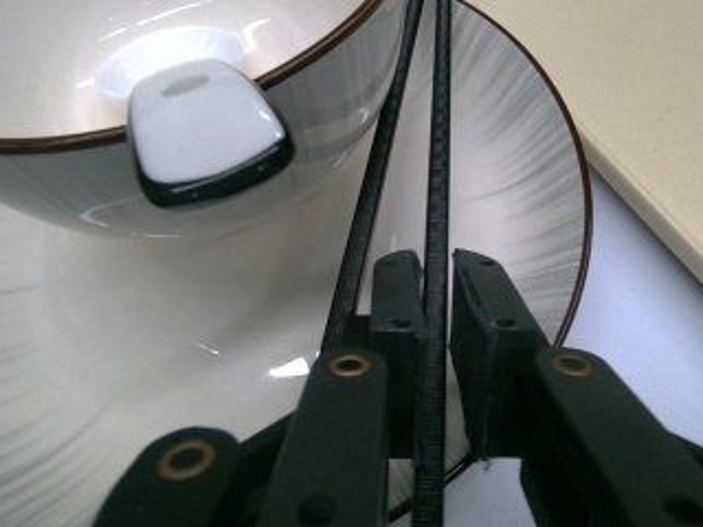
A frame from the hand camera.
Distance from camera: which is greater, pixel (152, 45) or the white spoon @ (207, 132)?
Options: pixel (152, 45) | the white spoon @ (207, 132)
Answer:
pixel (152, 45)
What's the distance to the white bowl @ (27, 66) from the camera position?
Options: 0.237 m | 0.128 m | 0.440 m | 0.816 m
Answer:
0.128 m
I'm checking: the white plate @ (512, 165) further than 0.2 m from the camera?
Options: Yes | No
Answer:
No
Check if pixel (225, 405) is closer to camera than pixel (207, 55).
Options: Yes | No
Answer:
Yes
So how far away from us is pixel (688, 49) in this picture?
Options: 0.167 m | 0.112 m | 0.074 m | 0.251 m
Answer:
0.167 m
